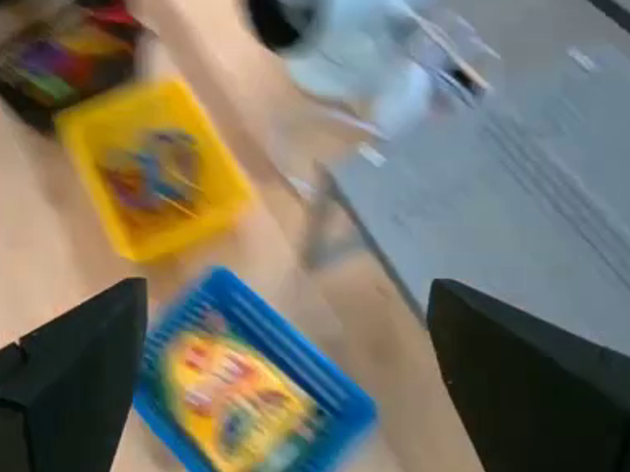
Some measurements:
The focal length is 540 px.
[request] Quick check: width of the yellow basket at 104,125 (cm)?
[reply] 11.7 centimetres
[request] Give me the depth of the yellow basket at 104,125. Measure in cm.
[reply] 48.9 centimetres
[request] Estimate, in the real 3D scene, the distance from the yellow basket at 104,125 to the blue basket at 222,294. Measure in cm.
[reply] 19.7 centimetres
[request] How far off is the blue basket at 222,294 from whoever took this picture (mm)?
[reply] 409 millimetres
